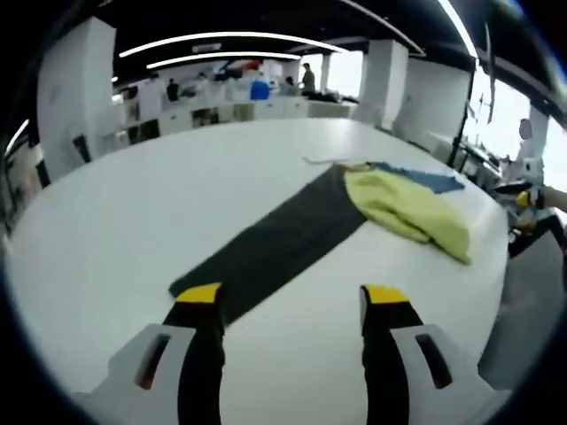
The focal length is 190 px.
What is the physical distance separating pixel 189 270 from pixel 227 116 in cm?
440.7

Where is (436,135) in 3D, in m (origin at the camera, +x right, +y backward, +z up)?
(1.963, -1.830, 0.996)

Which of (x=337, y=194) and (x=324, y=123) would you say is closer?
(x=337, y=194)

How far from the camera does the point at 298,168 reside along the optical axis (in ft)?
1.546

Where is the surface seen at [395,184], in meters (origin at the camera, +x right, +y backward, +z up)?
(0.271, -0.431, 0.063)

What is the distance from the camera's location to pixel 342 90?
458.1cm

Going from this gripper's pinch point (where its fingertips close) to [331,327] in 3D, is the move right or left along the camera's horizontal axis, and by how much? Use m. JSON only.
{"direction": "right", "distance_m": 0.047}

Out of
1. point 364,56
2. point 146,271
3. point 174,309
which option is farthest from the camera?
point 364,56

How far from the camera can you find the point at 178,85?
4138 millimetres

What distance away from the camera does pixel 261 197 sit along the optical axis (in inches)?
14.13

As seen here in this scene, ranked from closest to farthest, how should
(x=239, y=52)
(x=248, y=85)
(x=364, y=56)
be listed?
(x=248, y=85), (x=364, y=56), (x=239, y=52)

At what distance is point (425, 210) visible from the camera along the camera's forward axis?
34.6 centimetres

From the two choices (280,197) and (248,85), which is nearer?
(280,197)

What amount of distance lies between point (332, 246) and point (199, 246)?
19.6 cm

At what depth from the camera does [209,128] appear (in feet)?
2.631

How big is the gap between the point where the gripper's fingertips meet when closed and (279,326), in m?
0.089

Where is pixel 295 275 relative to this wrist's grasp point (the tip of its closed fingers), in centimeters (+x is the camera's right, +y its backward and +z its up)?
(0.8, -10.2, -3.4)

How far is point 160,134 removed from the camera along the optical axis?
159.9 centimetres

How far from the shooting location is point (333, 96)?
2575 mm

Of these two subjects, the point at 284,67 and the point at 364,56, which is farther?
the point at 284,67

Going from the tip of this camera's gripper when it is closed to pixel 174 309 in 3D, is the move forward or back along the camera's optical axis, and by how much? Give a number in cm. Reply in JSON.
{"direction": "back", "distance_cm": 5.2}

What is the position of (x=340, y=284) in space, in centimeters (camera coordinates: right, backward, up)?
(6.3, -21.9, -9.6)

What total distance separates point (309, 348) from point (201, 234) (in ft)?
0.734

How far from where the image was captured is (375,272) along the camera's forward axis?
0.233 m

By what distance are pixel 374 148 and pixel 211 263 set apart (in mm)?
724

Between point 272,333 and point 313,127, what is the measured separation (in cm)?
91.0

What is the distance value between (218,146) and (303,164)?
0.314 meters
